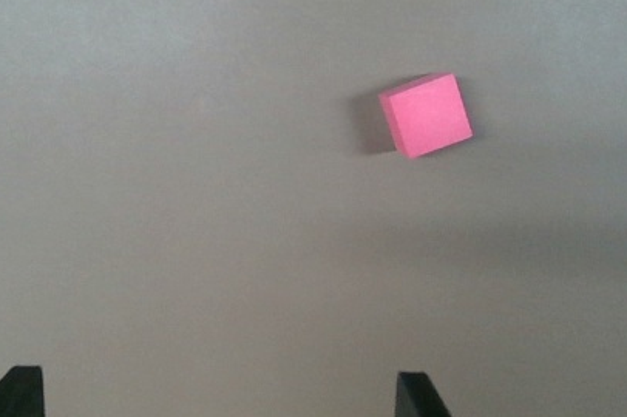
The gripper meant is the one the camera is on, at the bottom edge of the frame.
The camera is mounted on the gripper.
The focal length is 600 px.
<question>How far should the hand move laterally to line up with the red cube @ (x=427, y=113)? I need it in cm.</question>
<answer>15.8 to the right</answer>
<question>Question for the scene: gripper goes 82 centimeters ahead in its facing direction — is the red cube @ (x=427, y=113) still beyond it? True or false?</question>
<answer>false</answer>
